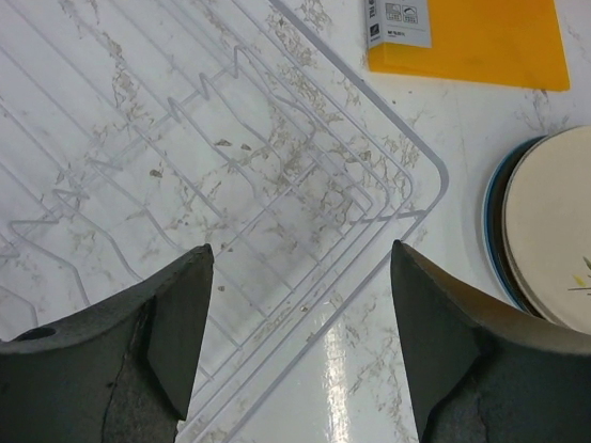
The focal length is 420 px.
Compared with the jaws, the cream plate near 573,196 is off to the right.
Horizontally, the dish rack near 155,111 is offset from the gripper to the left.
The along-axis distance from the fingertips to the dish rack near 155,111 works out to 210 mm.
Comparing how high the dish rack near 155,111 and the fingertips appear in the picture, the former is higher.
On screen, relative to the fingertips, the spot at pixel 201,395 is lower.
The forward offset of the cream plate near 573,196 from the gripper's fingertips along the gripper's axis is 171 mm.
